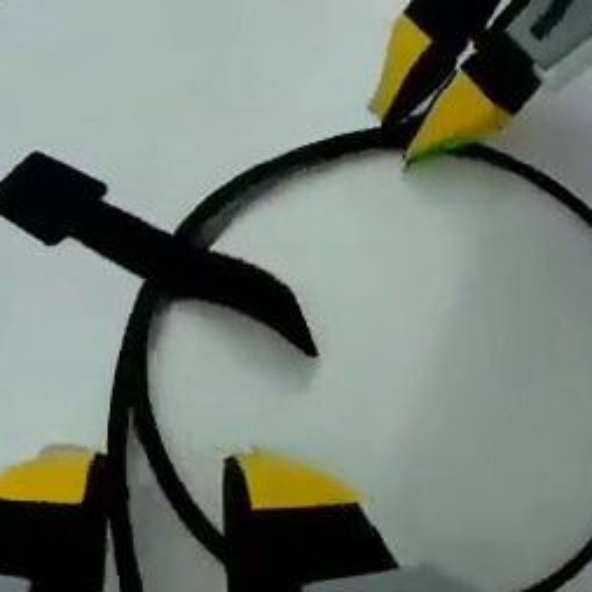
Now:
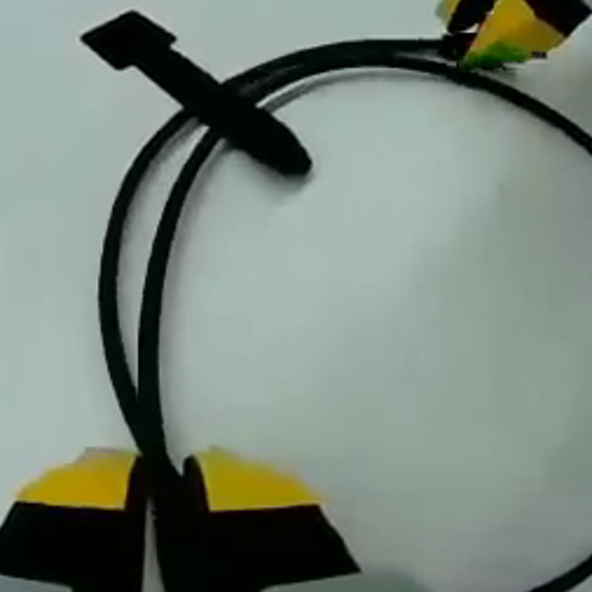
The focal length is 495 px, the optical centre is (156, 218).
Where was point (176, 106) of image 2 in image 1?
[137, 280]
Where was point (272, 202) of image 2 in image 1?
[284, 368]
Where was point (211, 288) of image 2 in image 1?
hidden
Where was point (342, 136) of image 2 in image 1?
[324, 266]
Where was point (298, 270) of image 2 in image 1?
[338, 433]
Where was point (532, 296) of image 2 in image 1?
[538, 367]
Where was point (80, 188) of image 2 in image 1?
[61, 405]
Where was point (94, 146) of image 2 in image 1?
[54, 346]
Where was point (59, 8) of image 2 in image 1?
out of view
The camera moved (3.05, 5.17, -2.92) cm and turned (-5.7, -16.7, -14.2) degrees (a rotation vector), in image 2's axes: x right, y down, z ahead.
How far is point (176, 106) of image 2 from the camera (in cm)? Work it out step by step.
Match in image 1: (137, 280)
Lens distortion: small
Without the rotation = (137, 280) rotated by (5.7, 16.7, 14.2) degrees = (273, 243)
Shift in y = 243 − 106 = 137 px
Pixels from centre = 243 − 218 = 25 px
Depth = (focal length × move down − pixels from centre × move ahead) ÷ shift = (495 × 5.17 − 25 × (-2.92)) ÷ 137 = (2559.15 − (-73)) ÷ 137 = 2632.15 ÷ 137 = 19.2 cm
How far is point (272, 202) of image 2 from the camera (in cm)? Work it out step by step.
Match in image 1: (284, 368)
Lens distortion: too large to triangulate
Depth ≈ 16.3 cm
